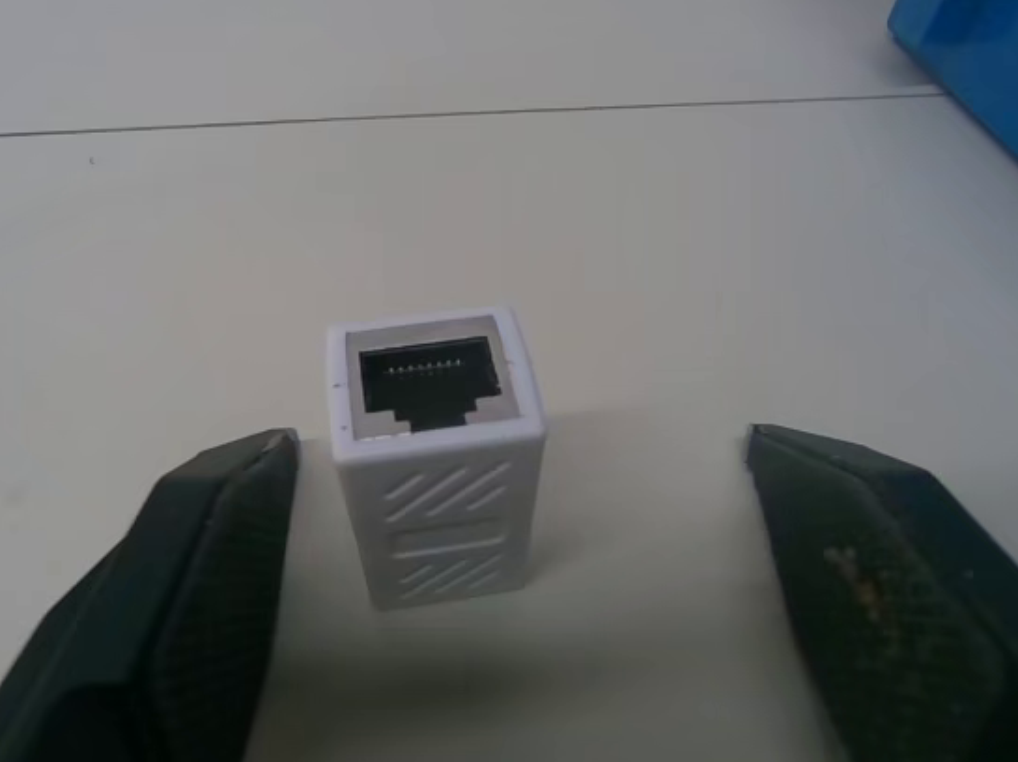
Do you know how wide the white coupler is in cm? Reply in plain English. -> About 2.2 cm across.
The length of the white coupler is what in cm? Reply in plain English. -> I make the white coupler about 3.7 cm.
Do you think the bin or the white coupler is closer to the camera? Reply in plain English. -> The white coupler is in front.
